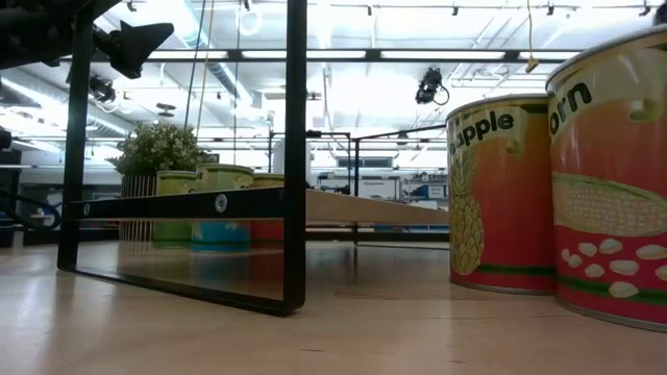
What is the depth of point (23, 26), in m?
0.361
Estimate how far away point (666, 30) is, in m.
0.200
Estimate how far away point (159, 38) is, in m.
0.424
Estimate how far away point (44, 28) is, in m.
0.363
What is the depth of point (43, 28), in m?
0.363
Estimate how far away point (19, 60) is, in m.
0.387
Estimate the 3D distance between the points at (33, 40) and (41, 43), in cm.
0.6
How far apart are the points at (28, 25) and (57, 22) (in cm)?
3.1
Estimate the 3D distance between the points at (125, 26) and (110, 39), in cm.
2.6
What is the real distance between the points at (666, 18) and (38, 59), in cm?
56.9
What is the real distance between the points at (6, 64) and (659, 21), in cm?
59.9
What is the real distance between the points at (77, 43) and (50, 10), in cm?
3.6
